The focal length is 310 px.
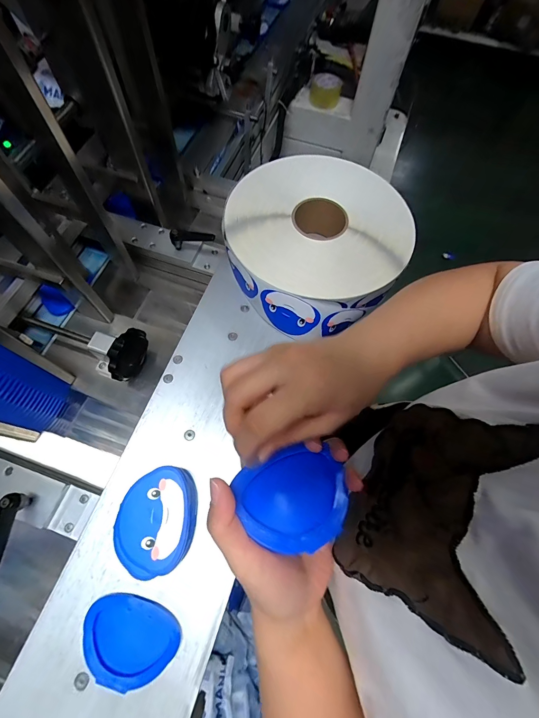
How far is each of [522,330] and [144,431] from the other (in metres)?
0.410

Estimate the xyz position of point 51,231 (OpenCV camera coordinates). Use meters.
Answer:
(-0.300, -0.175, 0.432)

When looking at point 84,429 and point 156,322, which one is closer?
point 84,429

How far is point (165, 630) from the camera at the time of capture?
321 millimetres

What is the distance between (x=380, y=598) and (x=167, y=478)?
0.225 metres

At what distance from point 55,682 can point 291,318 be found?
456 mm

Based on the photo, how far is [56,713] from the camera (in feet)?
0.966

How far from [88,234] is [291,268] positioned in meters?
0.356

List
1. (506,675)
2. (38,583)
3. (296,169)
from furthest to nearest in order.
1. (296,169)
2. (38,583)
3. (506,675)

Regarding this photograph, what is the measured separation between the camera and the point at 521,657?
0.473ft

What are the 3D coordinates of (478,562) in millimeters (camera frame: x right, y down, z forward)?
(117, 114, 175)

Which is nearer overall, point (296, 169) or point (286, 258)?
point (286, 258)

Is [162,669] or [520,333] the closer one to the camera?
[520,333]

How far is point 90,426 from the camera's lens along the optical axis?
44.2 cm

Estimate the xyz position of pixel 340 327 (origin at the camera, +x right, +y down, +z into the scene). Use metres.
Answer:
(0.102, -0.045, 0.454)

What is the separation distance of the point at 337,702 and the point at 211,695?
21.58 inches

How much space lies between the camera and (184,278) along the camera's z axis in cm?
54.8

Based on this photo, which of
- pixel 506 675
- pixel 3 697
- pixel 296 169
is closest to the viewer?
pixel 506 675

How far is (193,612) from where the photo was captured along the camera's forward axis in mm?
335

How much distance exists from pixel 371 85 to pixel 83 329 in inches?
35.31

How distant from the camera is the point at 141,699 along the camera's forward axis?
0.980 ft

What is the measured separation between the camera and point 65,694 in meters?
0.299

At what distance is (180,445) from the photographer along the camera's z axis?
1.306 feet
